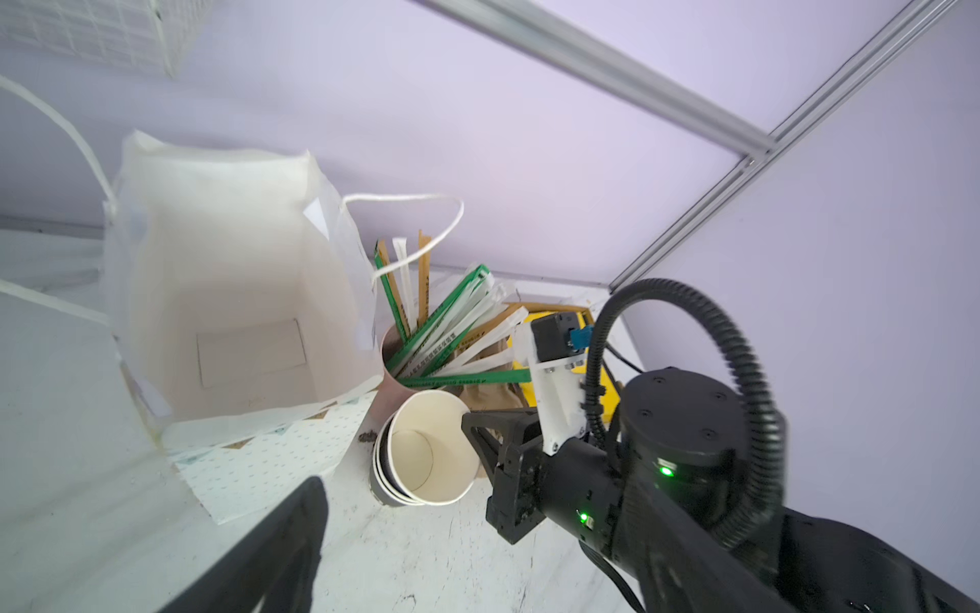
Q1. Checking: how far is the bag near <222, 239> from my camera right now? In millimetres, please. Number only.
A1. 329

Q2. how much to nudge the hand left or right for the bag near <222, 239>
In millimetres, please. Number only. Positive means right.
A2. -242

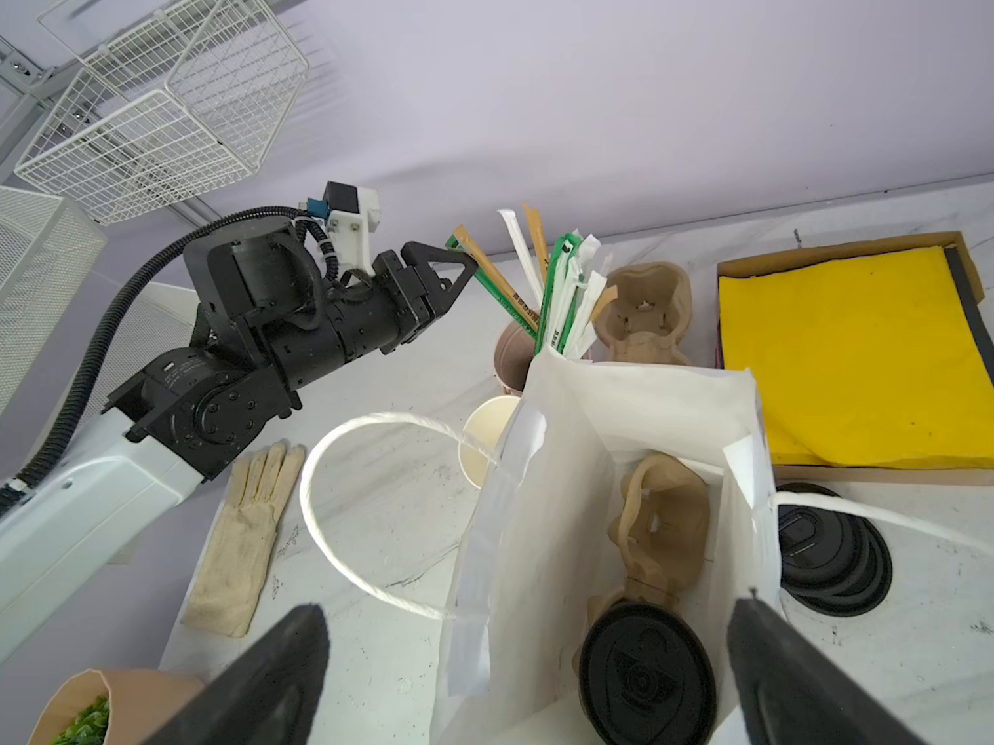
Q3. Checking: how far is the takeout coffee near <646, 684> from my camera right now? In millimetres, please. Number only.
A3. 288

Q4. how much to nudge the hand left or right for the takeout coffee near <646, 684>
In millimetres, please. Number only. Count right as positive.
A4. 83

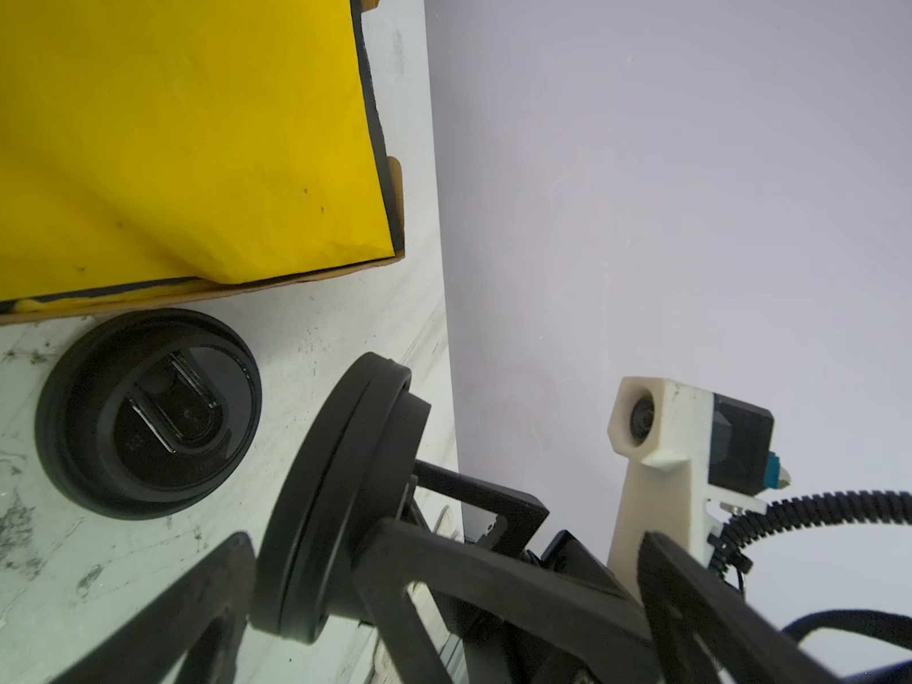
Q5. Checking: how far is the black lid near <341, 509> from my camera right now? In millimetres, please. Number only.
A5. 102

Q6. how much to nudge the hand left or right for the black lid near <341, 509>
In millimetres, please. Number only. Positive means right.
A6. -28

